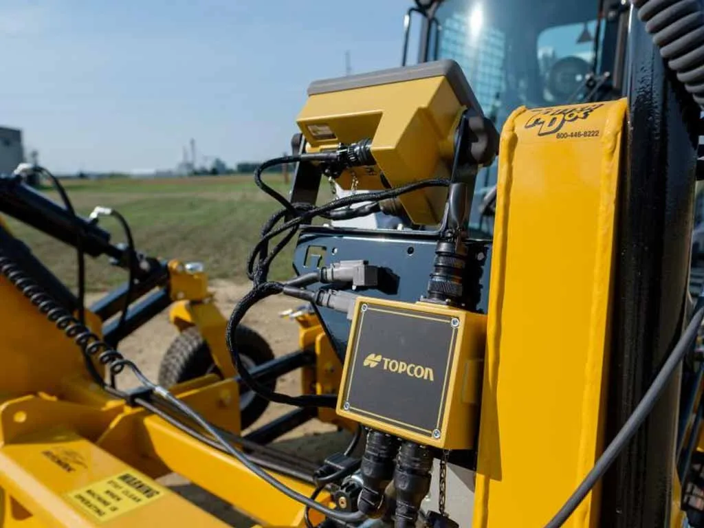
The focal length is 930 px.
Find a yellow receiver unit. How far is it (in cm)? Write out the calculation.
Pixel: (392, 127)
Opposite edges: (305, 105), (453, 143)
Apparent span = √((453 − 305)² + (143 − 105)²) = 153 px
Physical span ≈ 20.7 cm
Depth = focal length × physical span ÷ apparent span = 930 × 20.7 ÷ 153 = 125.8 cm
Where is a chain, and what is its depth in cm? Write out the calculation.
Pixel: (443, 482)
Opposite edges: (441, 515), (445, 449)
Apparent span = √((445 − 441)² + (515 − 449)²) = 66 px
Physical span ≈ 8.4 cm
Depth = focal length × physical span ÷ apparent span = 930 × 8.4 ÷ 66 = 118.4 cm
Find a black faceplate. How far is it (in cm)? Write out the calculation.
Pixel: (381, 253)
Opposite edges: (293, 267), (489, 267)
Apparent span = 489 − 293 = 196 px
Physical span ≈ 27.4 cm
Depth = focal length × physical span ÷ apparent span = 930 × 27.4 ÷ 196 = 130.0 cm
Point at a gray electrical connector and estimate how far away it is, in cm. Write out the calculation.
Pixel: (325, 298)
Opposite edges: (283, 289), (353, 304)
Apparent span = √((353 − 283)² + (304 − 289)²) = 72 px
Physical span ≈ 10.2 cm
Depth = focal length × physical span ÷ apparent span = 930 × 10.2 ÷ 72 = 131.8 cm
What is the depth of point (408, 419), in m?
1.139
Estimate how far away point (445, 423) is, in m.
1.108
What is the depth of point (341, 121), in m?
1.316
